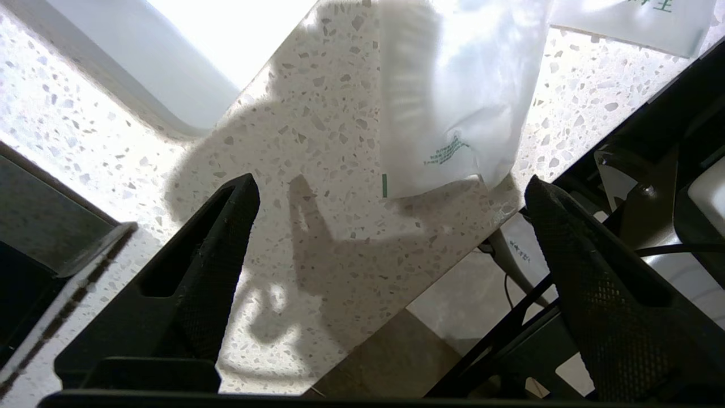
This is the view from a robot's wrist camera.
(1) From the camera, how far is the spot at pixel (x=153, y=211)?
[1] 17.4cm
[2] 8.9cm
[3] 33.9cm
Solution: 1
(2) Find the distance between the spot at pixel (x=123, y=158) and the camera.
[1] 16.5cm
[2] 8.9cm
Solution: 1
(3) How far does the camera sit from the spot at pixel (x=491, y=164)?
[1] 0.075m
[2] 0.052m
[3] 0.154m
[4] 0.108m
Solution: 3
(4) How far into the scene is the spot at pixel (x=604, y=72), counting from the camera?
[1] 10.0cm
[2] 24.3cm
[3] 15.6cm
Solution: 3
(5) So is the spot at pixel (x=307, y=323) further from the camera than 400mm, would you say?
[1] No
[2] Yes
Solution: 1
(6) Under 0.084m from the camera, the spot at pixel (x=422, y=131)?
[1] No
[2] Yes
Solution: 1
